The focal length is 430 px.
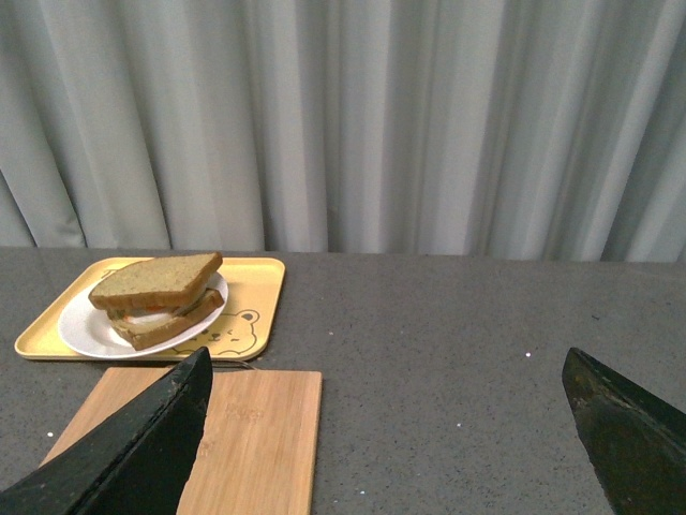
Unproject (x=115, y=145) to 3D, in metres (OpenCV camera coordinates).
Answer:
(-0.341, -0.175, 0.633)

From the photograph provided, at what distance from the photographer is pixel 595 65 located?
0.59 metres

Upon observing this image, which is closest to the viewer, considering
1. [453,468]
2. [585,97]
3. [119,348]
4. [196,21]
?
[453,468]

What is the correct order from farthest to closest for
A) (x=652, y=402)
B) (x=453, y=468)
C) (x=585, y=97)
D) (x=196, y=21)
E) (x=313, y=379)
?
(x=585, y=97)
(x=196, y=21)
(x=313, y=379)
(x=453, y=468)
(x=652, y=402)

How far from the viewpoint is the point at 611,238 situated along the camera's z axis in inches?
28.40

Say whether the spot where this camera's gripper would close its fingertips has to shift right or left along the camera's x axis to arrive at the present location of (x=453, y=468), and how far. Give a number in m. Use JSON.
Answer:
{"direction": "right", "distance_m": 0.092}

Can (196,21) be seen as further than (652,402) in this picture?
Yes

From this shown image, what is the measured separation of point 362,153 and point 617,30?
0.38m

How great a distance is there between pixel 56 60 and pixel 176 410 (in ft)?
2.29

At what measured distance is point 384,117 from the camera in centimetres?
62.6

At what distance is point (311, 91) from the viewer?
0.61 meters

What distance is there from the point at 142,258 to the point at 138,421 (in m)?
0.71

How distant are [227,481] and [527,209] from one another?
0.58 metres

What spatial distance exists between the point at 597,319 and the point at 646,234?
0.23m

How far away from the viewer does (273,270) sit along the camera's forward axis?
68.0 cm

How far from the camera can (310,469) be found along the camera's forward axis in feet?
1.20

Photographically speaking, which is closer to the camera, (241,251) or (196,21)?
(196,21)

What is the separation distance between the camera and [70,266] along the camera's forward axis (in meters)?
0.70

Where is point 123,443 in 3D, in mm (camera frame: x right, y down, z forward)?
(-35, 29, 68)

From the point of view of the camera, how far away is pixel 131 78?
0.61m

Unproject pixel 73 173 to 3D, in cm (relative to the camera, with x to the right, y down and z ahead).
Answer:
(-43.9, -14.5, 68.8)

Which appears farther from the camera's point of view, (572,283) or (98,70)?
(572,283)

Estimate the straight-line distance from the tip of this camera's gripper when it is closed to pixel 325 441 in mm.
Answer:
343

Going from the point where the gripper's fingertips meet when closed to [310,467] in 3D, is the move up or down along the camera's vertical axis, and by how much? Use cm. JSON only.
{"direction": "down", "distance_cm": 15.3}

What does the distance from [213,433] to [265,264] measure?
0.33 m

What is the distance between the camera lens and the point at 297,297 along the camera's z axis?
618 millimetres

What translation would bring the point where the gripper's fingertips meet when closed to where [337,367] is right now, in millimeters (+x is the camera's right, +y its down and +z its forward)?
(-15, 98, 393)
